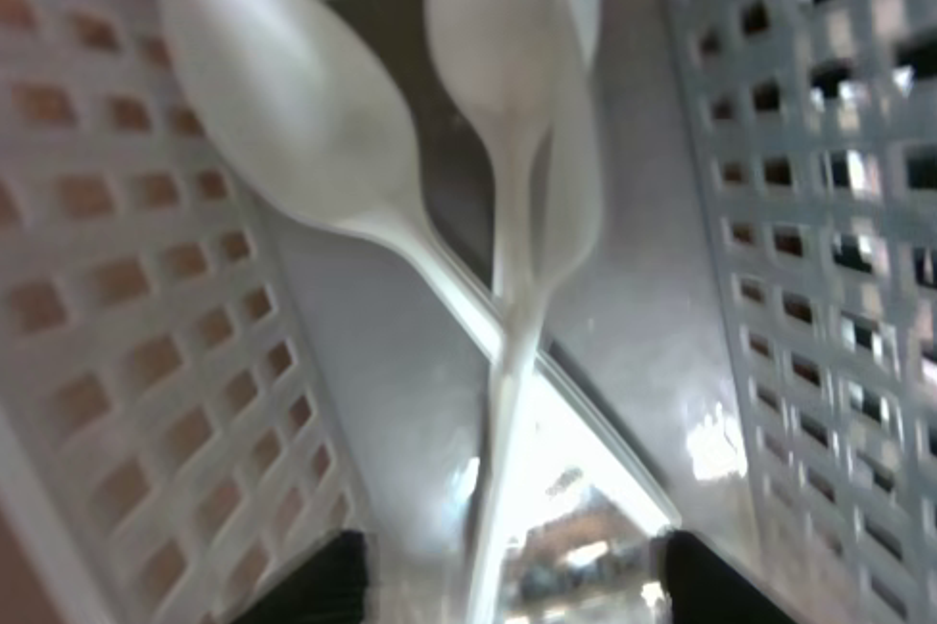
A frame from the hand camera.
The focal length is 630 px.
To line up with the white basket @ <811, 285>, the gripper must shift right.
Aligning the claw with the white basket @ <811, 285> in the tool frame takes 0.058 m to the right and 0.030 m up.
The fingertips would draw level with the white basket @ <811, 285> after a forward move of 0.039 m.
